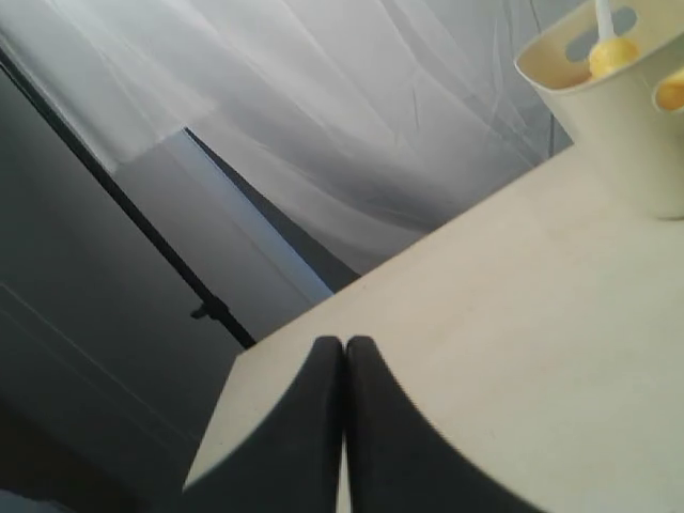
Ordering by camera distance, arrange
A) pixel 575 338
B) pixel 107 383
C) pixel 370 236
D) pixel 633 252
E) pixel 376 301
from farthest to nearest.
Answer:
pixel 107 383
pixel 370 236
pixel 376 301
pixel 633 252
pixel 575 338

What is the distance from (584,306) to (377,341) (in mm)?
230

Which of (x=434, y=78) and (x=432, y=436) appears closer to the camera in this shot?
(x=432, y=436)

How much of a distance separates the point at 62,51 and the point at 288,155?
39.2cm

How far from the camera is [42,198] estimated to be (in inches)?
41.89

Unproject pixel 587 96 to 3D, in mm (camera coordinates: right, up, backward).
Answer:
(177, 98, -382)

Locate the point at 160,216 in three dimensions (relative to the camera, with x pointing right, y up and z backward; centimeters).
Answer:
(-36.0, 3.2, -105.8)

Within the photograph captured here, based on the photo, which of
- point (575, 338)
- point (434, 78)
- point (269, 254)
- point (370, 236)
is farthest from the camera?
point (269, 254)

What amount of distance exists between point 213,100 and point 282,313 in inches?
20.30

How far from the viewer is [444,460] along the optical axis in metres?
0.071

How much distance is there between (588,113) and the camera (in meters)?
0.395

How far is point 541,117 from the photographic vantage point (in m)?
0.787

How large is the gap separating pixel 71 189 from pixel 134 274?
0.211 m

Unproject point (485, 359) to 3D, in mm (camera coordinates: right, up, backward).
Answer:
(121, -107, -443)

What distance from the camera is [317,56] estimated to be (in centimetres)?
78.7

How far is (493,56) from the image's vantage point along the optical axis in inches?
29.54

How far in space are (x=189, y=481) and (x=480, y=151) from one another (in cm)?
61.3

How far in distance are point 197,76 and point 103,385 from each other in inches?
33.06

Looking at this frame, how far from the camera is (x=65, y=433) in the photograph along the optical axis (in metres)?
1.367

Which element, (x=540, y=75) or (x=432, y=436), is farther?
(x=540, y=75)

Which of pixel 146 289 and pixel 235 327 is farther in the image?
pixel 146 289

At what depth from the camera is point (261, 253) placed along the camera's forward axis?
111.6 centimetres

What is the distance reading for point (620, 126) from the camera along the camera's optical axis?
1.267 ft
